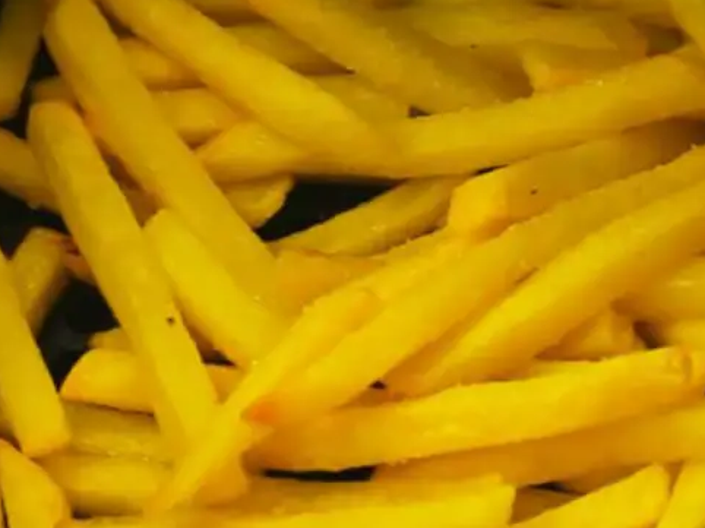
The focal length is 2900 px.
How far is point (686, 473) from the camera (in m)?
0.382
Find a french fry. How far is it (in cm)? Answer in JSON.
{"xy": [639, 256], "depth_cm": 39.3}
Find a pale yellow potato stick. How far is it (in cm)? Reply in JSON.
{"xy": [682, 439], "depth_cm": 38.3}
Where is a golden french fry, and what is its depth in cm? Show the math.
Location: (487, 414)
Opposite edges: (256, 457), (694, 372)
Size in the image = √((694 − 256)² + (457 − 372)²) = 446 px
Actual size ≈ 5.9 cm
Depth = focal length × actual size ÷ size in the image = 2900 × 5.9 ÷ 446 = 38.4 cm
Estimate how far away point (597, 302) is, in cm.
39.4
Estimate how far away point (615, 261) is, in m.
0.392
